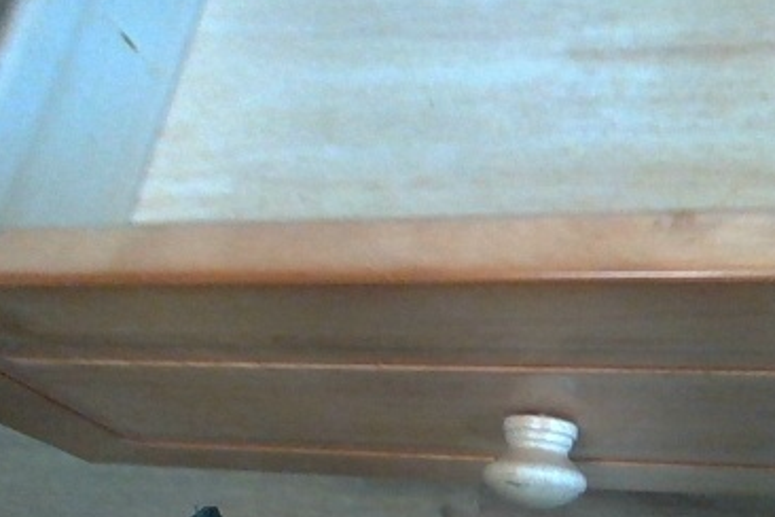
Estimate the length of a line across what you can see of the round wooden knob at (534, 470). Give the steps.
True size ≈ 2.1 cm
Endpoints: (534, 416), (534, 507)
Size in the image = 507 - 416 = 91 px
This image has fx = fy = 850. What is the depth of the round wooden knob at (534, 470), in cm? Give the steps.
Distance from the camera = focal length · true size / size in the image = 850 · 2.1 / 91 = 19.6 cm
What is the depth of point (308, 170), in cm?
30.5
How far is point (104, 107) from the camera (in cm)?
29.0
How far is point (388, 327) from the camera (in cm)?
16.9
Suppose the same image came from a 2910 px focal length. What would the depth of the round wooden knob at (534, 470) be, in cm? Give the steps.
Distance from the camera = focal length · true size / size in the image = 2910 · 2.1 / 91 = 67.2 cm
